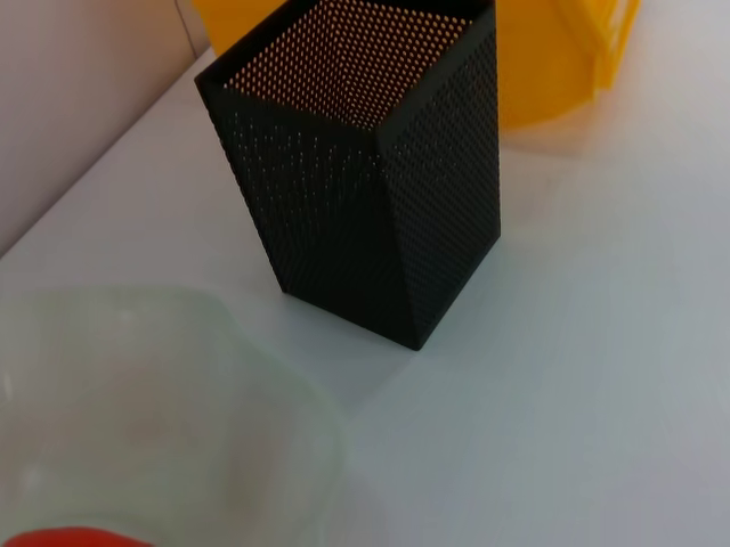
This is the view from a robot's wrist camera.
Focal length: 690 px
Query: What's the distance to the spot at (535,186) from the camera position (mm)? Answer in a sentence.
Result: Relative to the camera, the spot at (535,186) sits at a depth of 318 mm.
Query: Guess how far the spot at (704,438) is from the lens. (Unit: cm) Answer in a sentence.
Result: The depth of the spot at (704,438) is 22.7 cm.
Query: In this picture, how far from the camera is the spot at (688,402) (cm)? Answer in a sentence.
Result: In this image, the depth of the spot at (688,402) is roughly 23.6 cm.
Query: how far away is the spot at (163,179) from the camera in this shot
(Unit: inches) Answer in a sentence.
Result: Along the camera's viewing axis, the spot at (163,179) is 14.6 in out.
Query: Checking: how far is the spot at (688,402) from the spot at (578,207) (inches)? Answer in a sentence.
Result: The spot at (578,207) lies at a distance from the spot at (688,402) of about 4.0 in.
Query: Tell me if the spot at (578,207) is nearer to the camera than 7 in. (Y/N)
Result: N
